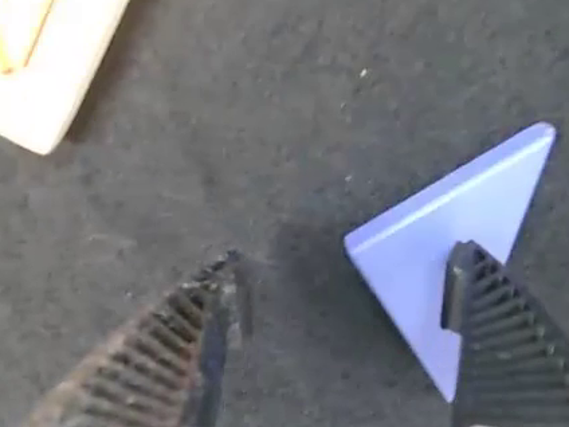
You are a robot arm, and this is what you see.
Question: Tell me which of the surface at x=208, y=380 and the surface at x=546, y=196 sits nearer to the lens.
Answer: surface at x=208, y=380

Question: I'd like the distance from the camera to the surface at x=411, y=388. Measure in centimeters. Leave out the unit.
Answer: 14.8

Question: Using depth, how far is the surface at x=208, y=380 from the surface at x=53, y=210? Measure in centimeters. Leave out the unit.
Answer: 5.5

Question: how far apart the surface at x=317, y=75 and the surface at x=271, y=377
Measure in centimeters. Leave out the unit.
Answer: 7.2

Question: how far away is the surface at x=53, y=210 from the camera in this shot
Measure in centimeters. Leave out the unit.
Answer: 12.9

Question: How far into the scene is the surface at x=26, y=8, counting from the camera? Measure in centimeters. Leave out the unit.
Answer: 10.9

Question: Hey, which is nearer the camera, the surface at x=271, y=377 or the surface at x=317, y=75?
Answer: surface at x=317, y=75

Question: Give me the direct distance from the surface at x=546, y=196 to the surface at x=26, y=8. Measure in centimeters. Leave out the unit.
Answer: 10.8

